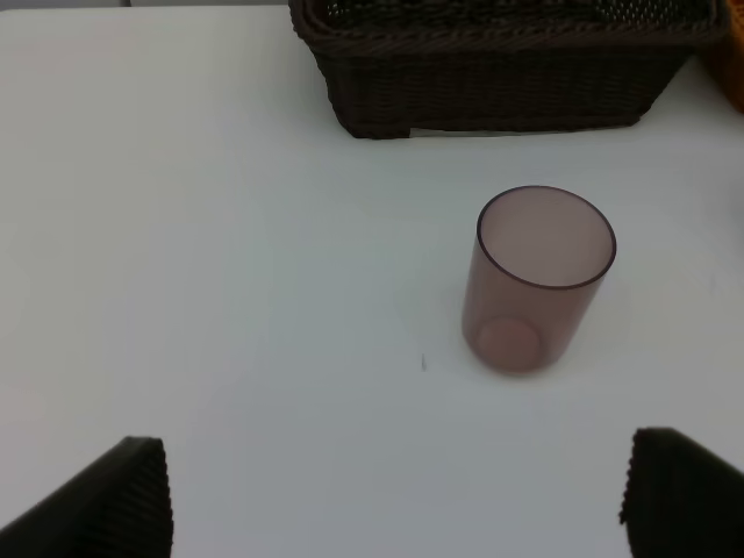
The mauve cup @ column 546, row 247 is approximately 2.5 inches in width.
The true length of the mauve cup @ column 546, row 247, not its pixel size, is 4.1 inches.
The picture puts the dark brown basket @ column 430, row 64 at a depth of 18.4 inches.
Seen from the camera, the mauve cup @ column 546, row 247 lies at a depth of 15.3 inches.
